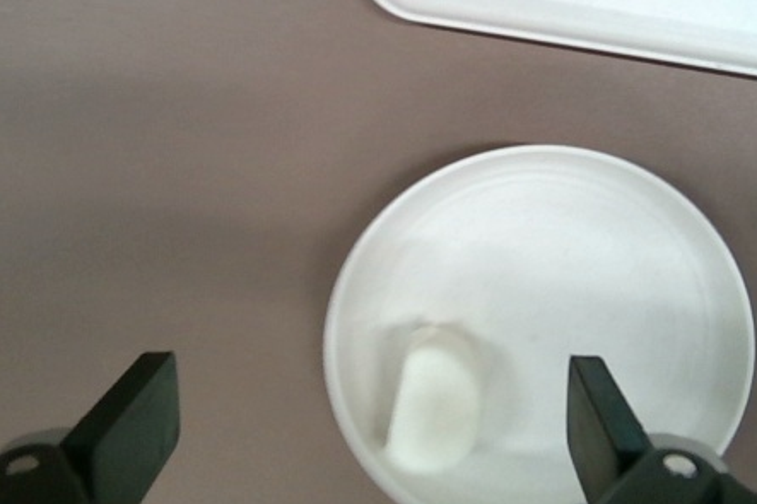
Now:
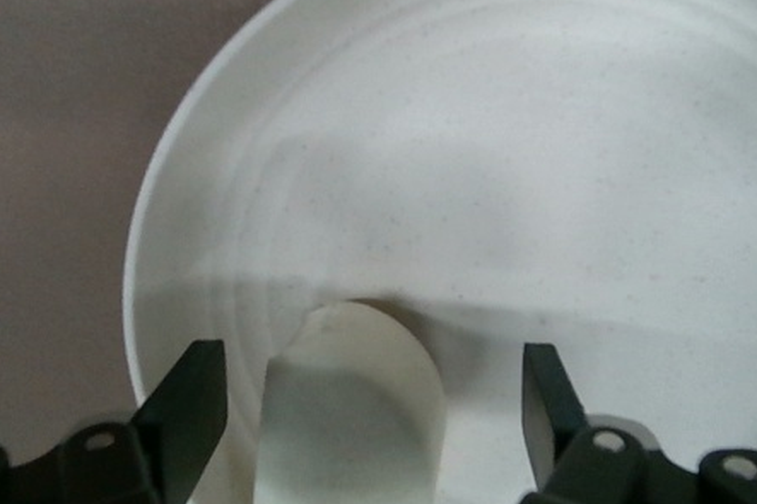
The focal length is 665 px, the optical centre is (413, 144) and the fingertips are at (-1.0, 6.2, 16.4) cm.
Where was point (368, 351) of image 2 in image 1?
[451, 349]
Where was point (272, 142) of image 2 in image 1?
[402, 241]
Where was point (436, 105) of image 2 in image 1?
[485, 226]
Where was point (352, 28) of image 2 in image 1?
[450, 189]
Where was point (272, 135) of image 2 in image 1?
[403, 238]
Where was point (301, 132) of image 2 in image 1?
[417, 236]
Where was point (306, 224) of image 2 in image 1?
[415, 283]
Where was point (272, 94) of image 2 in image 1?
[407, 219]
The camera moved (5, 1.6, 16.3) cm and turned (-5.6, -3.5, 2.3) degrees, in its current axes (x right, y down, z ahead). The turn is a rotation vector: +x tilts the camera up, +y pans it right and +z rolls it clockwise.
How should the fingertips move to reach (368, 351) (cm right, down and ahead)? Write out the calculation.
Same point in image 1: (451, 349)
Lens distortion: small
Corrected for the turn = (451, 349) rotated by (5.6, 3.5, -2.3) degrees = (497, 278)
Disparity in x = 497 - 368 = 129 px
Pixels from centre = 497 - 413 = 84 px
Depth = (focal length * move right - pixels from centre * move ahead) / disparity = (665 * 5 - 84 * 16.3) / 129 = (3325 - 1369.2) / 129 = 1955.8 / 129 = 15.2 cm
Right of the camera = (x - centre x) * depth / focal length = (368 - 413) * 15.2 / 665 = -1.0 cm
Down from the camera = (y - centre y) * depth / focal length = (351 - 144) * 15.2 / 665 = 4.7 cm
From the fingertips = (right, down, depth) - fingertips = (-1.0, 4.7, 15.2) - (-1.0, 6.2, 16.4) = (0.0, -1.5, -1.2) cm
If I closed now, would that point be between the fingertips? maybe
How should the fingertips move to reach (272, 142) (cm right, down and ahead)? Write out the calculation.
Same point in image 1: (402, 241)
Lens distortion: small
Corrected for the turn = (402, 241) rotated by (5.6, 3.5, -2.3) degrees = (445, 175)
Disparity in x = 445 - 272 = 173 px
Pixels from centre = 445 - 413 = 32 px
Depth = (focal length * move right - pixels from centre * move ahead) / disparity = (665 * 5 - 32 * 16.3) / 173 = (3325 - 521.6) / 173 = 2803.4 / 173 = 16.2 cm
Right of the camera = (x - centre x) * depth / focal length = (272 - 413) * 16.2 / 665 = -3.4 cm
Down from the camera = (y - centre y) * depth / focal length = (142 - 144) * 16.2 / 665 = 0.0 cm
From the fingertips = (right, down, depth) - fingertips = (-3.4, 0.0, 16.2) - (-1.0, 6.2, 16.4) = (-2.4, -6.2, -0.2) cm
If I closed now, would that point be between the fingertips? no
